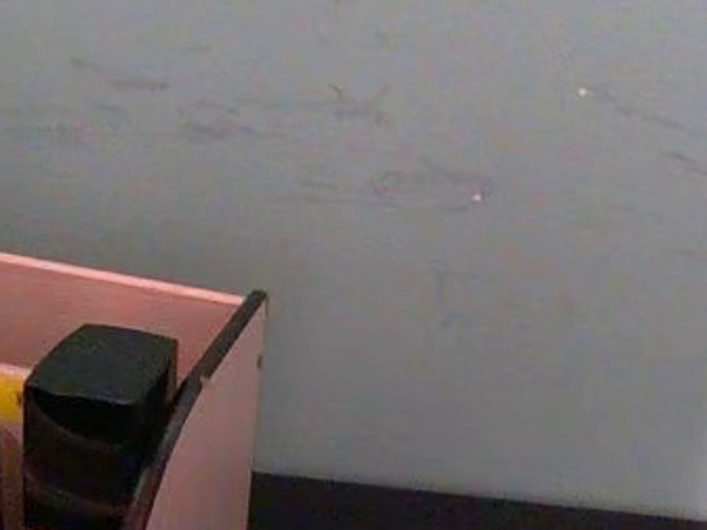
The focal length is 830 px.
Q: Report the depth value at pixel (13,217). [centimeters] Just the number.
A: 38.3
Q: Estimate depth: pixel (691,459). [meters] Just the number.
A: 0.418
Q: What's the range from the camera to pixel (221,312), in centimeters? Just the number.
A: 27.4
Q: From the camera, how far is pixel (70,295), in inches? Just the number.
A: 11.0
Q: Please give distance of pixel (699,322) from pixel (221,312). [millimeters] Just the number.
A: 241
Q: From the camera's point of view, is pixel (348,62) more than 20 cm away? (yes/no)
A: Yes
